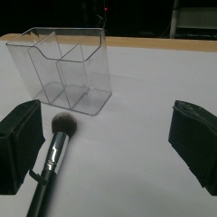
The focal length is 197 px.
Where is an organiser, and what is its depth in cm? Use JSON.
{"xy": [64, 68], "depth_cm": 23.9}
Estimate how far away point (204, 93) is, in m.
0.278
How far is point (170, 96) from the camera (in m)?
0.285
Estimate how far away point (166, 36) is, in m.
1.819
